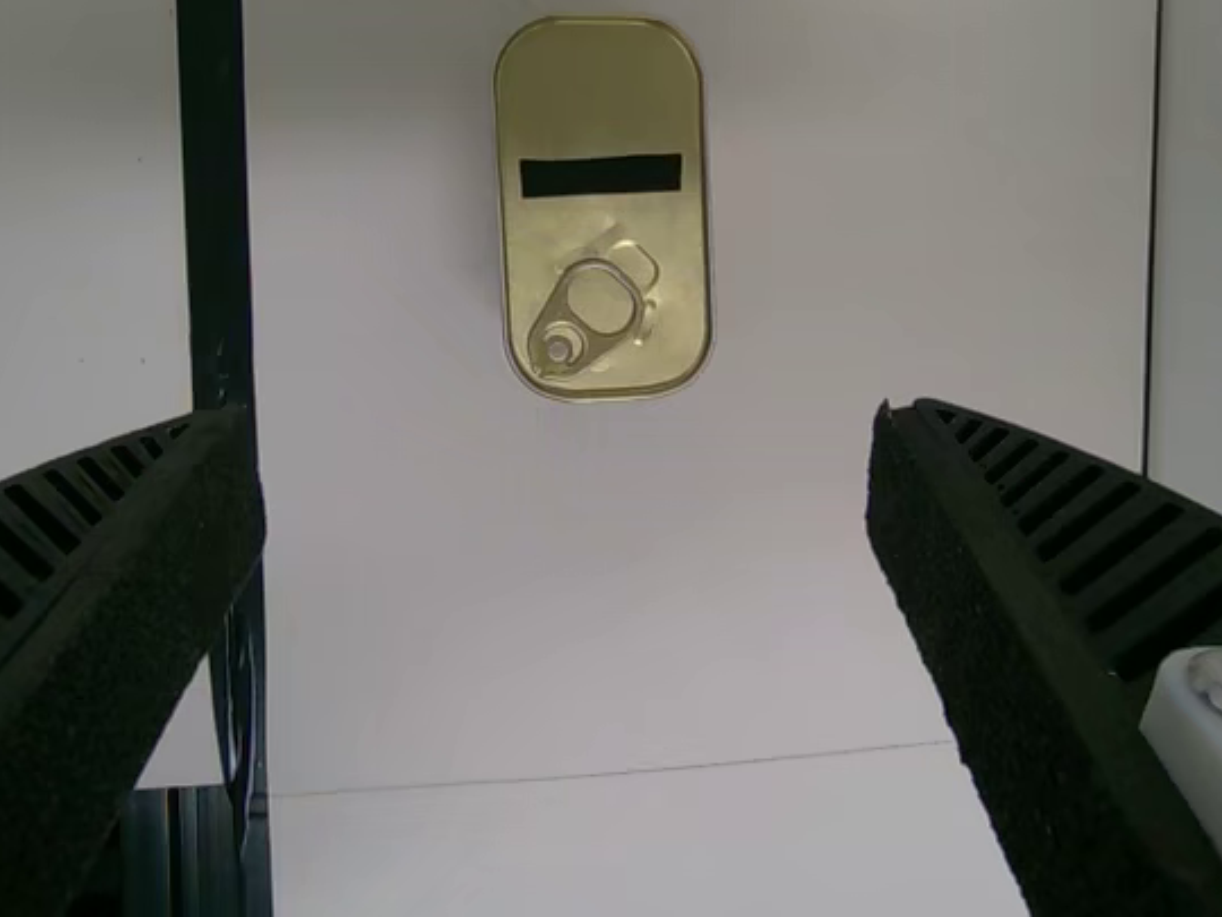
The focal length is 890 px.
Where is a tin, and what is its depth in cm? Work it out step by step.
Pixel: (607, 204)
Endpoints: (596, 17), (609, 399)
Apparent size = sqrt((609 - 596)**2 + (399 - 17)**2) = 382 px
Actual size ~ 10.0 cm
Depth = focal length * actual size / apparent size = 890 * 10.0 / 382 = 23.3 cm
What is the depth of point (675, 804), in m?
0.300
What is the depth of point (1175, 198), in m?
0.306
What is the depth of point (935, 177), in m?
0.299
